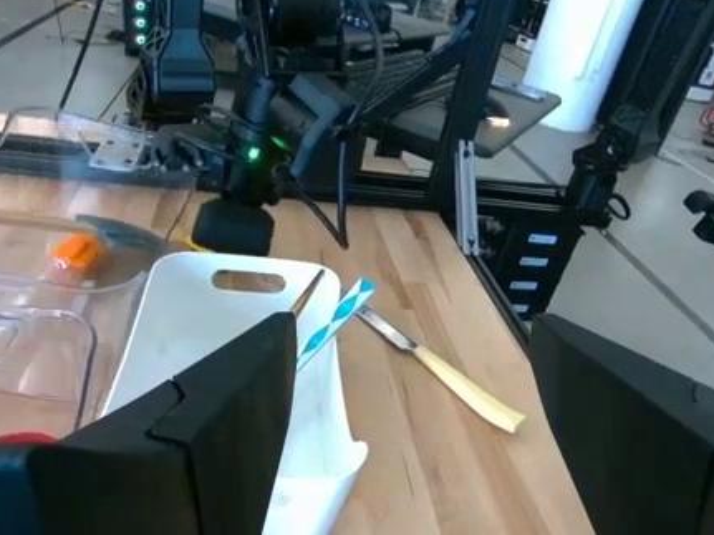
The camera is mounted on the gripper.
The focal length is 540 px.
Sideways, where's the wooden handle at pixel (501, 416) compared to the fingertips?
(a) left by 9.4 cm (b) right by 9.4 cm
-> (b)
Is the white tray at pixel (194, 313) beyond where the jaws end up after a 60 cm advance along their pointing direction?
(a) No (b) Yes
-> (a)
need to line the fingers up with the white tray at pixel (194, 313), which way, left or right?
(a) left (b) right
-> (a)
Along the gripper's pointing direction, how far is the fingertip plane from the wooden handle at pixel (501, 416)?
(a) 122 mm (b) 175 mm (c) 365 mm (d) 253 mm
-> (d)
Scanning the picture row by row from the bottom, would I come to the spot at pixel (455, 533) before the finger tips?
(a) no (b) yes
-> (b)
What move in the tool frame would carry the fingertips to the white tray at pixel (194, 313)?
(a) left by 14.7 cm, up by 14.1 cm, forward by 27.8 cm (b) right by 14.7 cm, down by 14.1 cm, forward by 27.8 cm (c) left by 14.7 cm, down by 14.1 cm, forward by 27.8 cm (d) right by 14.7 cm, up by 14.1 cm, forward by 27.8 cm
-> (c)
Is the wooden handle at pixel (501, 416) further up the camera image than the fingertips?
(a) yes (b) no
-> (b)
